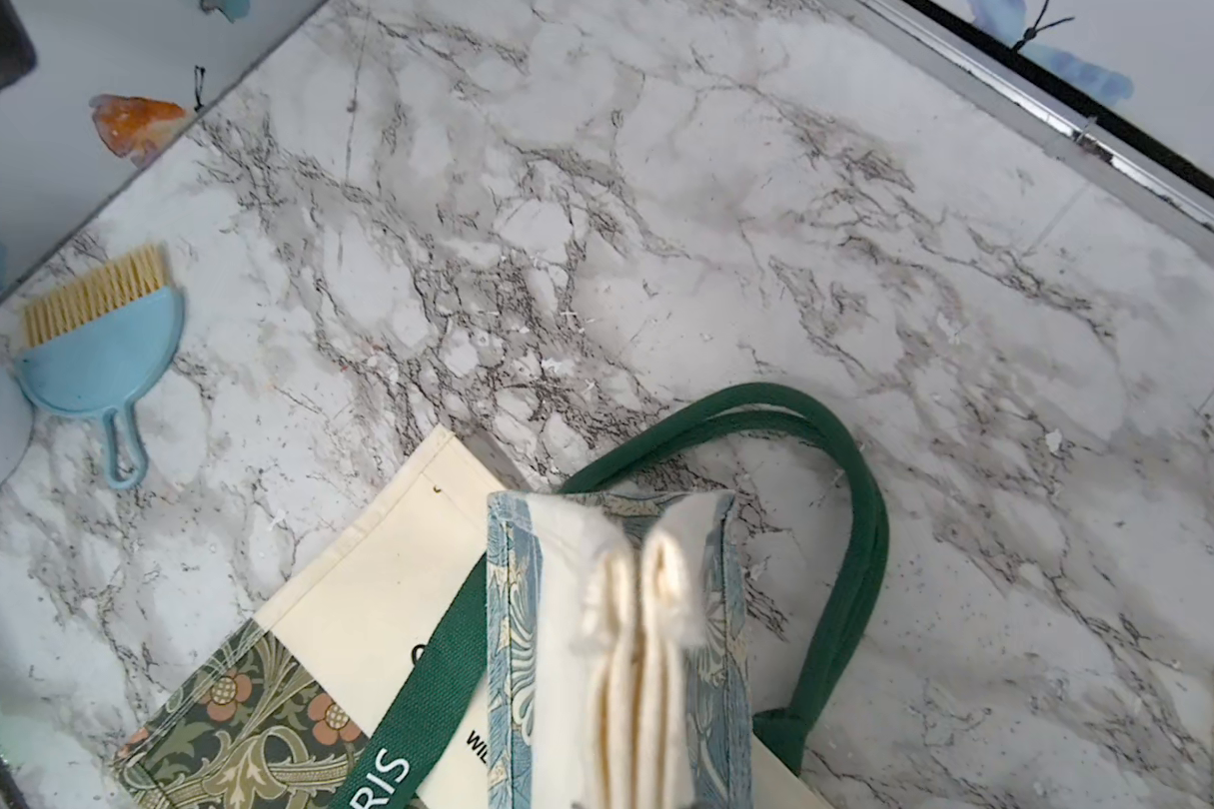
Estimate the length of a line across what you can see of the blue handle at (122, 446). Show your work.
True size ≈ 5.4 cm
Edges: (116, 407), (129, 489)
Apparent size = √((129 − 116)² + (489 − 407)²) = 83 px
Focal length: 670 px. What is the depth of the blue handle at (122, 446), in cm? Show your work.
Depth = focal length × true size / apparent size = 670 × 5.4 / 83 = 43.6 cm
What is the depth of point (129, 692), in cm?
40.5
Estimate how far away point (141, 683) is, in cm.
40.5
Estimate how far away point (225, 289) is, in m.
0.466
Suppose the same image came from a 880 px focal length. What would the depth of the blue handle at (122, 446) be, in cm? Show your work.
Depth = focal length × true size / apparent size = 880 × 5.4 / 83 = 57.3 cm
